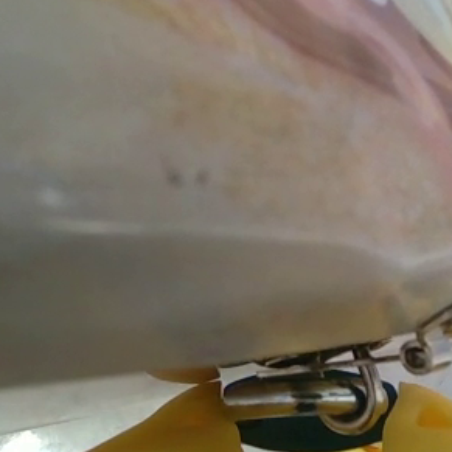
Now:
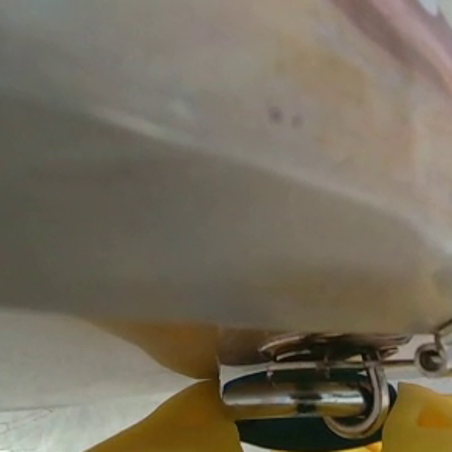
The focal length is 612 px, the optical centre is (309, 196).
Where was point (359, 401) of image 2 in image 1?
moved
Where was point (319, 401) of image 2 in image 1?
moved
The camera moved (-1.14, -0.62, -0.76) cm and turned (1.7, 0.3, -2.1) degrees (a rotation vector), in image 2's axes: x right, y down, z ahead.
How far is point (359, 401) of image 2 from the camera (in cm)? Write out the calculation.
In image 1: it moved, so can't triangulate
Estimated depth ≈ 7.7 cm
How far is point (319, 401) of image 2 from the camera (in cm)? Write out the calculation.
In image 1: it moved, so can't triangulate
Estimated depth ≈ 7.6 cm
